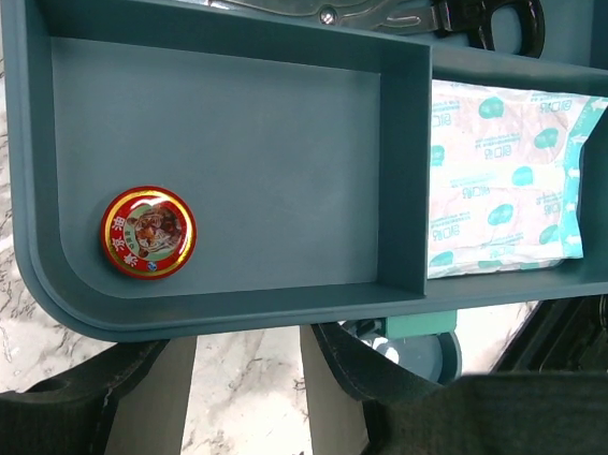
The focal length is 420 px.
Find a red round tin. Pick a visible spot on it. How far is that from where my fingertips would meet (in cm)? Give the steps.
Where the fingertips would meet: pixel (248, 306), depth ≈ 14.9 cm
Red round tin: pixel (148, 223), depth ≈ 12.4 cm
Ahead = object depth − fingertip depth = 12.4 − 14.9 = -2.5 cm
Right of the fingertips ≈ -2.8 cm
Down from the fingertips ≈ -2.8 cm
Straight-line distance = √(ahead² + right² + down²) = √((-2.5)² + (-2.8)² + (-2.8)²) = 4.7 cm
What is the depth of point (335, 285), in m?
0.145
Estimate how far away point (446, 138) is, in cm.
14.7
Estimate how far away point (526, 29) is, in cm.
16.1
